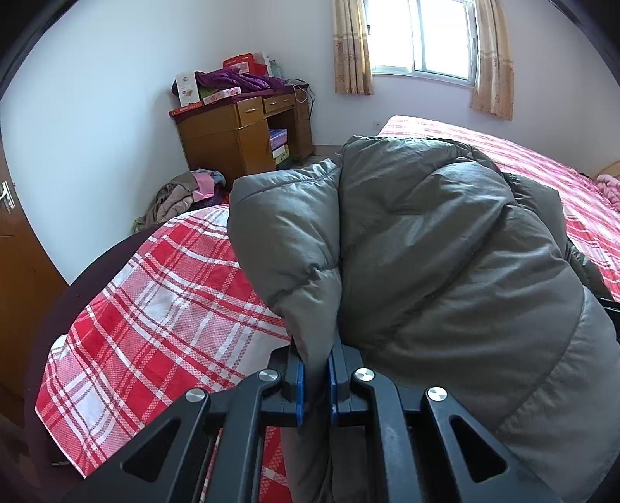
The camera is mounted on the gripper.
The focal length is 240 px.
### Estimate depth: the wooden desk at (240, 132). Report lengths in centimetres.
Depth: 120.6 cm.

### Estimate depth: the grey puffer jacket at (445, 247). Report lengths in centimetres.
Depth: 10.9 cm.

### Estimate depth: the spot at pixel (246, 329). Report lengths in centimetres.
Depth: 20.7 cm.

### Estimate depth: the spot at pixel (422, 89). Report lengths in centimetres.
Depth: 146.0 cm.

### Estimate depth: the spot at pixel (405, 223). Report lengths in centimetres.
Depth: 12.5 cm.

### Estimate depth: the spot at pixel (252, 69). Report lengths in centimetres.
Depth: 142.9 cm.

